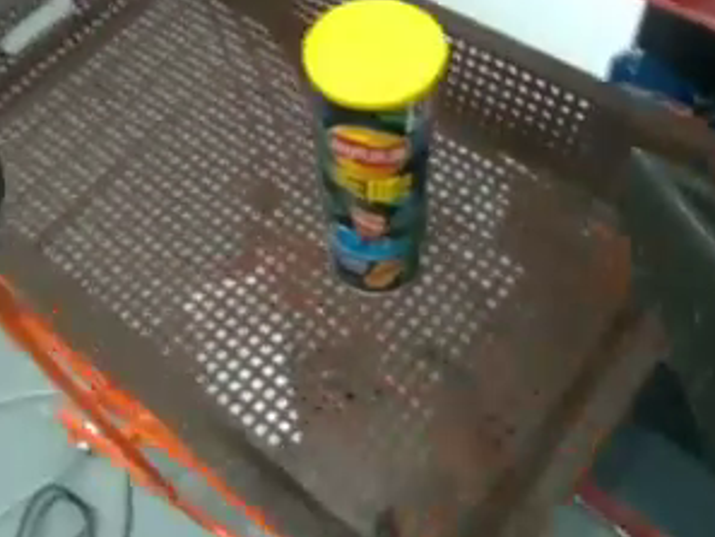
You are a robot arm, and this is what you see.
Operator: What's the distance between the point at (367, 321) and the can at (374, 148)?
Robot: The distance is about 155 mm.
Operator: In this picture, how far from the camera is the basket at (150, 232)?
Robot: Approximately 572 mm.
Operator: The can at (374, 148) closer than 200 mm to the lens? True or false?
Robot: false
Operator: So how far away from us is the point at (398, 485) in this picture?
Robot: That's 498 mm.
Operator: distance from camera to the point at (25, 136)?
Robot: Roughly 596 mm.
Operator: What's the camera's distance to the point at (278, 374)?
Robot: I'd estimate 527 mm.
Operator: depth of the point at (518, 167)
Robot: Somewhere near 587 mm.
